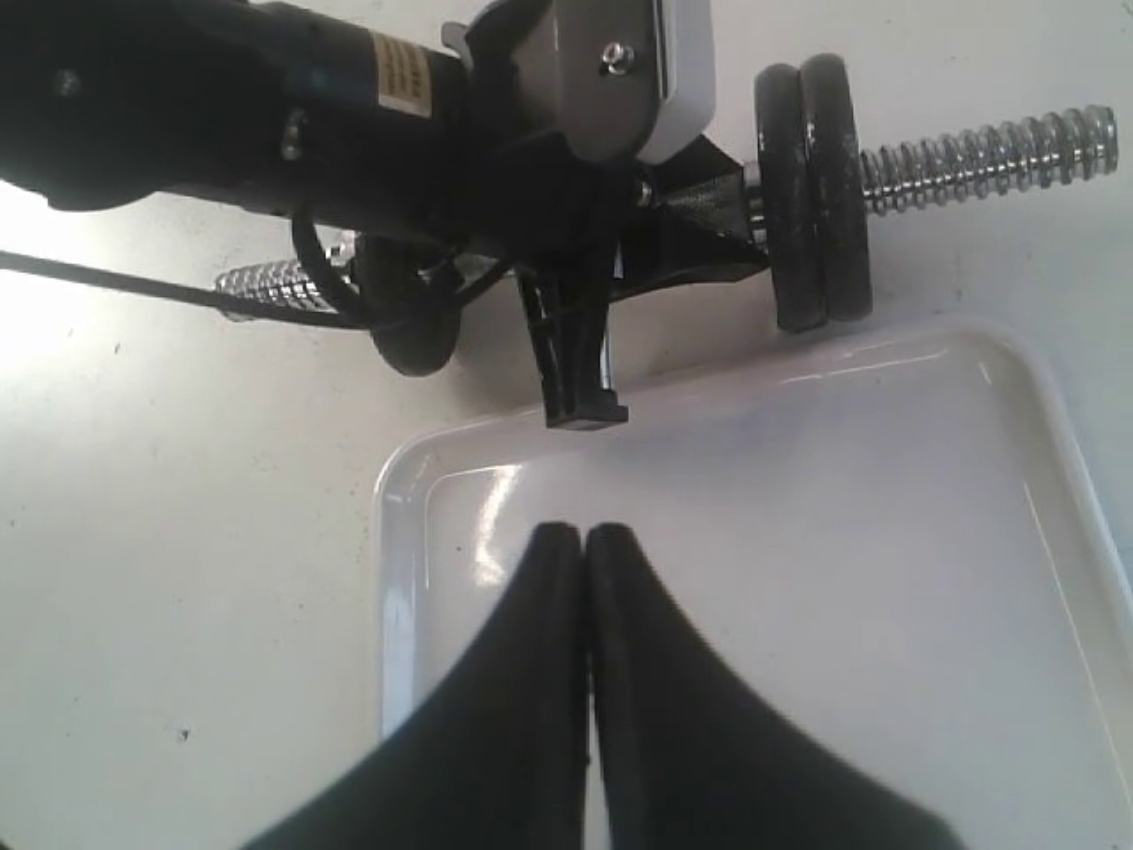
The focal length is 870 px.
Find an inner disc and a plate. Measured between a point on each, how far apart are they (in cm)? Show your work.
Inner disc: at (781, 193), depth ≈ 27.6 cm
Plate: at (841, 186), depth ≈ 27.0 cm
Gap across the image ≈ 1.7 cm
Depth gap = 27.6 - 27.0 = 0.6 cm
Distance = sqrt(gap across the image^2 + depth gap^2) = sqrt(1.7^2 + 0.6^2) = 1.8 cm
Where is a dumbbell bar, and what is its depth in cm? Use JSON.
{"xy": [985, 156], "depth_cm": 28.8}
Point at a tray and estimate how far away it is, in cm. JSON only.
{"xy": [886, 567], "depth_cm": 30.3}
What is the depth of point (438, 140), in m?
0.255
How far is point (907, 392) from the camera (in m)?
0.327
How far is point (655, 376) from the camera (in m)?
0.364
